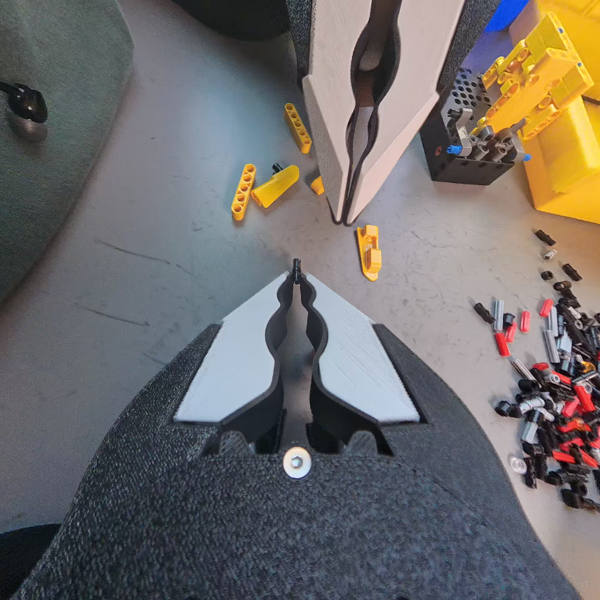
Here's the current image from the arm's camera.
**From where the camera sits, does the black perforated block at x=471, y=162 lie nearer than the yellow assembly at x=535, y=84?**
No.

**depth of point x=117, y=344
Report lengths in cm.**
13cm.

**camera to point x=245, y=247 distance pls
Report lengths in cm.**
16cm.

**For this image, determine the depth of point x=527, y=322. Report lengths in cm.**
18cm.

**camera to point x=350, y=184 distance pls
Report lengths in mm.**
124mm.

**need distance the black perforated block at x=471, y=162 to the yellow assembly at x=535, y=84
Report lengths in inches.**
2in.

